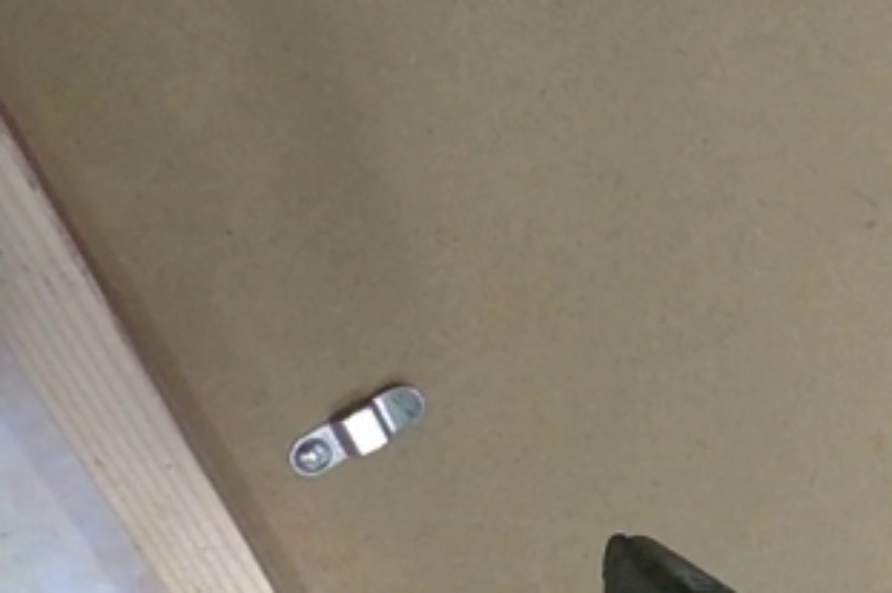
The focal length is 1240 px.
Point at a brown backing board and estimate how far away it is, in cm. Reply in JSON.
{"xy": [810, 101], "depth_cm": 21.4}
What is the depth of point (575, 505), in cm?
23.3
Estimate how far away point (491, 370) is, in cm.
21.7
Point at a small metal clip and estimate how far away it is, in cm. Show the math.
Location: (362, 425)
Edge pixels: (293, 469), (423, 396)
Size in pixels = √((423 − 293)² + (469 − 396)²) = 149 px
True size ≈ 2.6 cm
Depth = focal length × true size / size in pixels = 1240 × 2.6 / 149 = 21.6 cm
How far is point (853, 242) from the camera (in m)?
0.23
